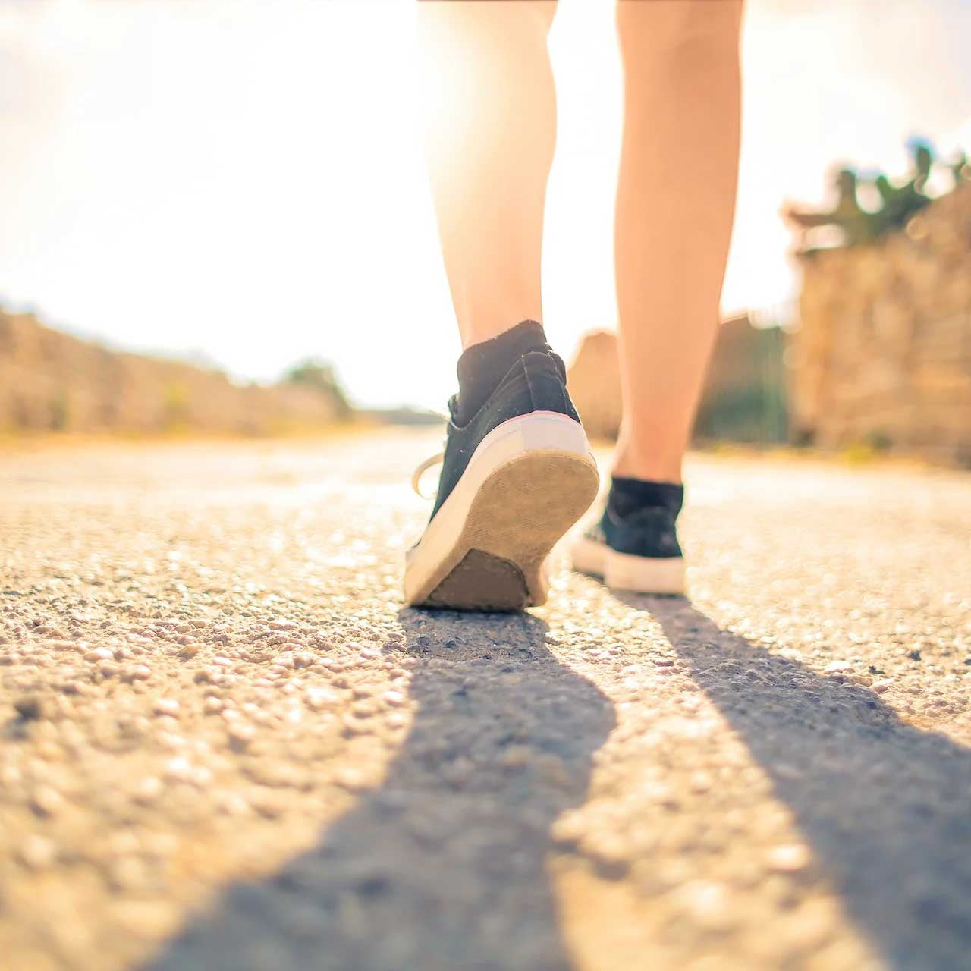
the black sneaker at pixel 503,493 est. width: 11 cm.
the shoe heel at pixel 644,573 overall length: 7 cm.
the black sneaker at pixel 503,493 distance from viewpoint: 85 cm.
